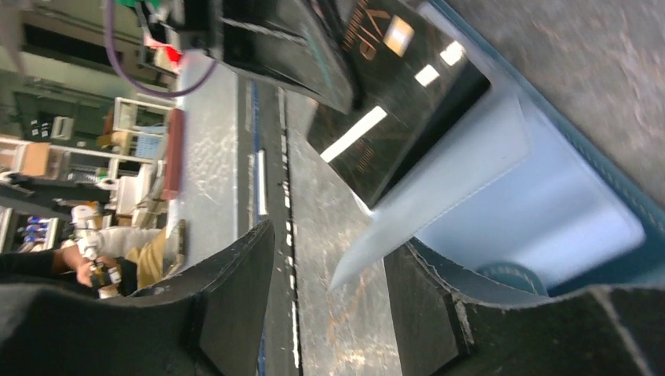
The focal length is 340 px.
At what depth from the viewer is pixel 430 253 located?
0.340 ft

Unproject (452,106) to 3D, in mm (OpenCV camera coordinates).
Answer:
(49, -33, 137)

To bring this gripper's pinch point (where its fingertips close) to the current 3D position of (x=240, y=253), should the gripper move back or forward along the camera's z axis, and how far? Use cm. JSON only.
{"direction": "back", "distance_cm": 4.7}

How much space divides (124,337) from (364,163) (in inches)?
4.95

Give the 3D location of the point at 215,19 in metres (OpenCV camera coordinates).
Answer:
(-0.058, -0.086, 0.170)

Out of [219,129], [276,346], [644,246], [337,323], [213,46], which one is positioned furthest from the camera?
[219,129]

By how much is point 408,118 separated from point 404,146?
0.48 inches

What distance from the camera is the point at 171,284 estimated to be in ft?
0.258

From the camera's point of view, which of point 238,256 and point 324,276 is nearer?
point 238,256

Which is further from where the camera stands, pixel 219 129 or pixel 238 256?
pixel 219 129

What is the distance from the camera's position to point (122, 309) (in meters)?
0.043

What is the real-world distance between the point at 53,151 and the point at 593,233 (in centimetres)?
397.3

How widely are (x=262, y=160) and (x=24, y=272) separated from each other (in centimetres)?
85.1

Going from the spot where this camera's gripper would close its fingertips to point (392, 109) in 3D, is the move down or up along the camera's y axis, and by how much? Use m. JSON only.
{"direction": "up", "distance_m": 0.050}

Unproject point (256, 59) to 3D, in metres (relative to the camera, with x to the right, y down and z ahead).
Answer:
(-0.040, -0.070, 0.182)

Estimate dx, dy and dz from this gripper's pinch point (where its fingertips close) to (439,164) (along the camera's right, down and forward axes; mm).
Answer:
(50, -28, 1)

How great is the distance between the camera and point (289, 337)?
0.858 ft

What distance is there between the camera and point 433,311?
0.079 m

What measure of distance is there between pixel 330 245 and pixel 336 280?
2.4cm

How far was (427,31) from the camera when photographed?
0.386ft

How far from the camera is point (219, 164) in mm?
472

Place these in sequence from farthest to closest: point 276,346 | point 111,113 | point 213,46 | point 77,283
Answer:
1. point 111,113
2. point 77,283
3. point 276,346
4. point 213,46

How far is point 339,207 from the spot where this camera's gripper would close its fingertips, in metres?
0.079

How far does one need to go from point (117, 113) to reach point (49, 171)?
157.9cm

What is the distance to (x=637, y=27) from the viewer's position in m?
0.106

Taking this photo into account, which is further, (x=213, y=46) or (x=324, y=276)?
(x=324, y=276)

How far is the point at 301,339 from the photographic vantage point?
24.8 cm
